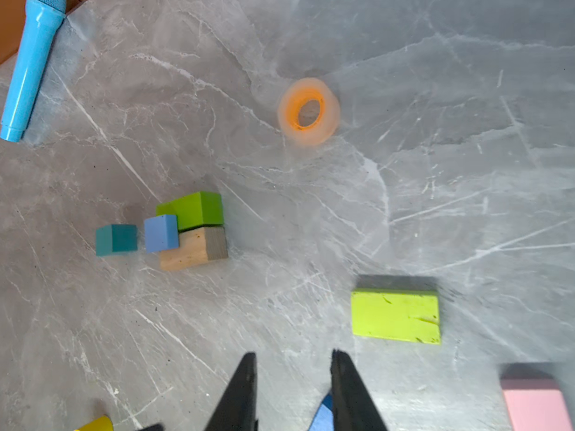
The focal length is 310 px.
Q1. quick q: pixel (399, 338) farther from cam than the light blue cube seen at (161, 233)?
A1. No

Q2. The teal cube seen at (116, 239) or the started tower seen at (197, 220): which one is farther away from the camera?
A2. That would be the teal cube.

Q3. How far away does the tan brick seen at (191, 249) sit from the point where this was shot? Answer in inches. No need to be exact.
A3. The camera is 12 in from the tan brick seen at (191, 249).

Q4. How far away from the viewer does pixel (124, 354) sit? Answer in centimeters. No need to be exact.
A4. I'd say 38 cm.

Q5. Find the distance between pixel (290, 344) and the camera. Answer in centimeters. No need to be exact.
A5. About 28 cm.

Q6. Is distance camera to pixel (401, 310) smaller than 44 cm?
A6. Yes

